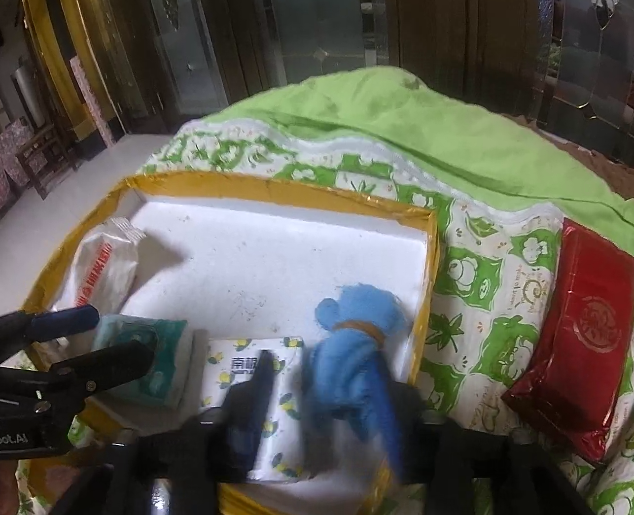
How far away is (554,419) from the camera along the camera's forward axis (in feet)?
0.349

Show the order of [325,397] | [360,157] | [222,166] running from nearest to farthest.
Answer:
[325,397], [360,157], [222,166]

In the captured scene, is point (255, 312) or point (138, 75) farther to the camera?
point (138, 75)

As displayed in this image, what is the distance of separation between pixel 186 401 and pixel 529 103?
948 mm

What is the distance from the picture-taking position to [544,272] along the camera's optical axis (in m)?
0.155

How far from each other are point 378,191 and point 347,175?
1.22 inches

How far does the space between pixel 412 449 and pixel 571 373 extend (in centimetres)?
12.3

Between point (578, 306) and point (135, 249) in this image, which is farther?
point (135, 249)

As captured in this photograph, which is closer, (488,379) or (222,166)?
(488,379)

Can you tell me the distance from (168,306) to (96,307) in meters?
0.064

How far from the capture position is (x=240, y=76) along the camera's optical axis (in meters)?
1.127

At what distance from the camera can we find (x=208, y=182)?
236 mm

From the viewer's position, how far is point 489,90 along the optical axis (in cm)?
65.2

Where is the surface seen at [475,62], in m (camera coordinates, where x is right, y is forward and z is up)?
(0.424, 0.616, 0.539)

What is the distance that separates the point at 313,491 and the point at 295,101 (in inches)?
13.01

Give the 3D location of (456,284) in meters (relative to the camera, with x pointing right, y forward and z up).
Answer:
(0.089, 0.178, -0.016)

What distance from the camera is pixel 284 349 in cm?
14.5

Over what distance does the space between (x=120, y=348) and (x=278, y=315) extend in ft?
0.320

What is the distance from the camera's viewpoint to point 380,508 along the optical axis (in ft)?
0.358

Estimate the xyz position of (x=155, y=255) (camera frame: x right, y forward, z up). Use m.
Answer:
(-0.140, 0.236, 0.004)

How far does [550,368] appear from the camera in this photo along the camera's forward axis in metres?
0.121

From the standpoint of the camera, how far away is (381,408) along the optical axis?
90 millimetres

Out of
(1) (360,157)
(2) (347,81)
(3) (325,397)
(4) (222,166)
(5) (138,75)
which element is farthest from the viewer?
(5) (138,75)
